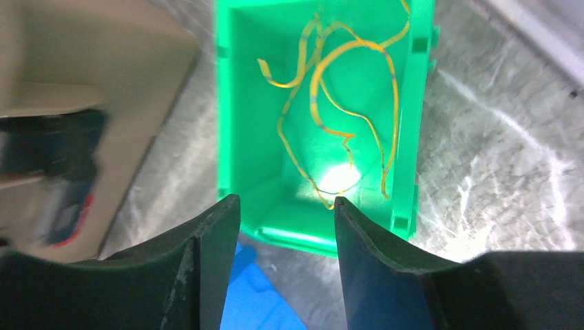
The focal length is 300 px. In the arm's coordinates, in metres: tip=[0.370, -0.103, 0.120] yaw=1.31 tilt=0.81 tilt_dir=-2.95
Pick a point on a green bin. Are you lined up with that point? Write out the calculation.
Green bin: at (286, 218)
Going straight down, the gripper lands at: (343, 168)
Error right in the picture ≈ -0.038 m
Error up in the picture ≈ -0.040 m
Picture right, in the arm's axes = (cos(yaw), sin(yaw)) = (cos(1.31), sin(1.31)) = (0.258, 0.966)
Picture up, in the arm's axes = (-sin(yaw), cos(yaw)) = (-0.966, 0.258)
Move = error right × picture right + error up × picture up = -0.038 × (0.258, 0.966) + (-0.040) × (-0.966, 0.258) = (0.029, -0.047) m
New position = tip + move = (0.370, -0.103) + (0.029, -0.047) = (0.399, -0.150) m
Distance to move = √(0.029² + (-0.047)²) = 0.055 m
Lined up (within 0.02 m)? 0.055 ≥ 0.02, so no
